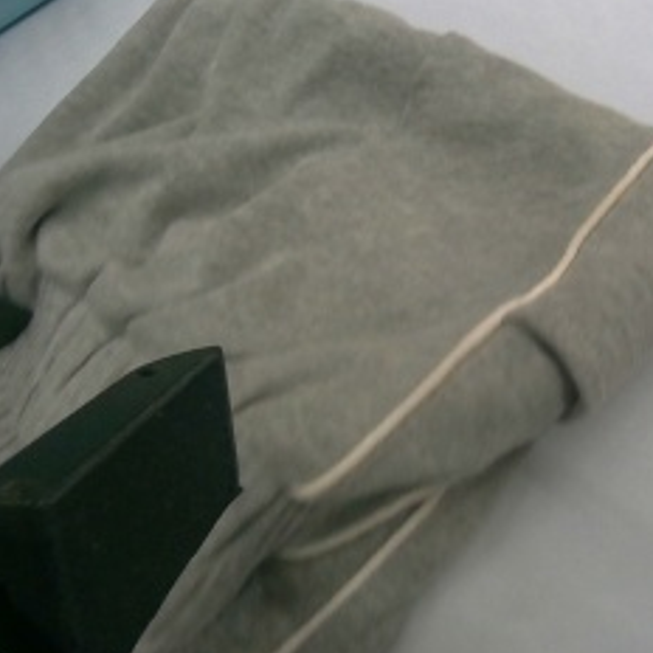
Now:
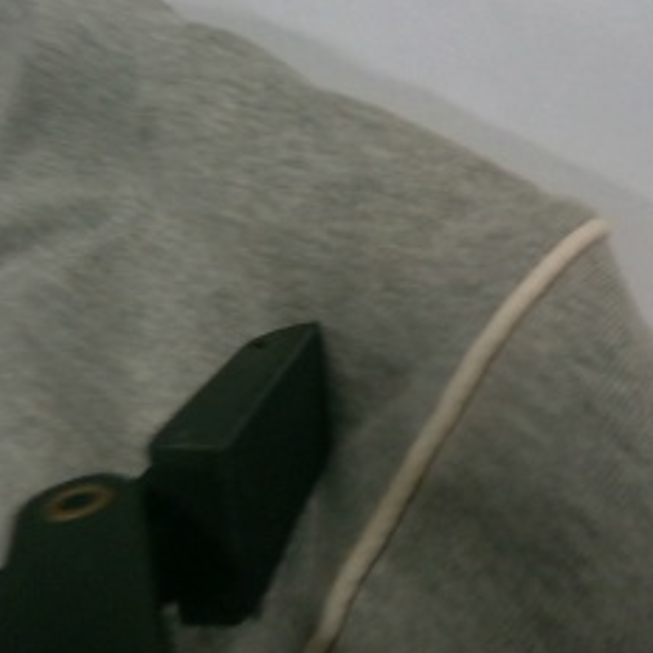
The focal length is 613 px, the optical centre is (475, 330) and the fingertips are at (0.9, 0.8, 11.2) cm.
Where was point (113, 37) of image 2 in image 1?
[402, 35]
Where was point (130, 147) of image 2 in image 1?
[384, 100]
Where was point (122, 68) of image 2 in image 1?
[407, 51]
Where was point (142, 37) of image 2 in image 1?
[421, 38]
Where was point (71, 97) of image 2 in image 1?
[357, 68]
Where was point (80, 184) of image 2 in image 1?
[341, 120]
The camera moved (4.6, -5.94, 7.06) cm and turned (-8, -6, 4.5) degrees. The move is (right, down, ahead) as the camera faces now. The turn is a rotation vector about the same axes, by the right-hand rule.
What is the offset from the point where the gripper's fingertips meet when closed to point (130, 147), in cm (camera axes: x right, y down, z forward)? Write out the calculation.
Match in image 1: (384, 100)
Lens distortion: small
Corrected for the turn = (384, 100) rotated by (8, 6, -4.5) degrees = (423, 6)
Parallax in x = 423 − 130 = 293 px
Pixels from centre = 423 − 475 = -52 px
Depth = (focal length × move right − pixels from centre × move ahead) / parallax = (613 × 4.6 − (-52) × 7.06) / 293 = (2819.8 − (-367.12)) / 293 = 3186.92 / 293 = 10.9 cm
Right of the camera = (x − centre x) × depth / focal length = (130 − 475) × 10.9 / 613 = -6.1 cm
Down from the camera = (y − centre y) × depth / focal length = (147 − 330) × 10.9 / 613 = -3.3 cm
From the fingertips = (right, down, depth) − fingertips = (-6.1, -3.3, 10.9) − (0.9, 0.8, 11.2) = (-7.0, -4.1, -0.3) cm
Would closing now pinch that exact spot? no
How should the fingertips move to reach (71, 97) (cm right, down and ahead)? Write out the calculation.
Match in image 1: (357, 68)
Lens distortion: small
Corrected for the turn = (357, 68) rotated by (8, 6, -4.5) degrees = (392, -26)
Parallax in x = 392 − 71 = 321 px
Pixels from centre = 392 − 475 = -83 px
Depth = (focal length × move right − pixels from centre × move ahead) / parallax = (613 × 4.6 − (-83) × 7.06) / 321 = (2819.8 − (-585.98)) / 321 = 3405.78 / 321 = 10.6 cm
Right of the camera = (x − centre x) × depth / focal length = (71 − 475) × 10.6 / 613 = -7.0 cm
Down from the camera = (y − centre y) × depth / focal length = (97 − 330) × 10.6 / 613 = -4.0 cm
From the fingertips = (right, down, depth) − fingertips = (-7.0, -4.0, 10.6) − (0.9, 0.8, 11.2) = (-7.9, -4.8, -0.6) cm
Would closing now pinch that exact spot? no
